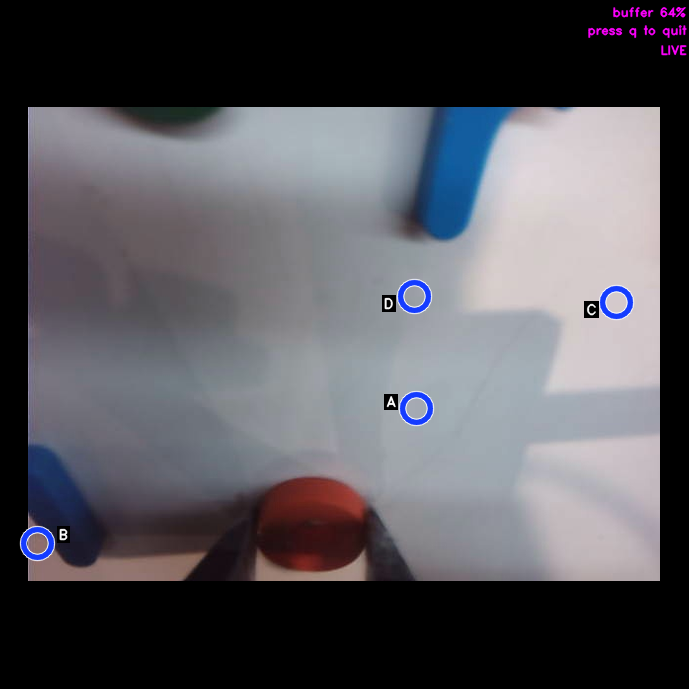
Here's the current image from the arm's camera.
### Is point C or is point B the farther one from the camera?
point B

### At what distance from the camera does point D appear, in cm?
6.9

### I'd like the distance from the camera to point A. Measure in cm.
8.2

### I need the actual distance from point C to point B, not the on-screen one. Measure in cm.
12.1

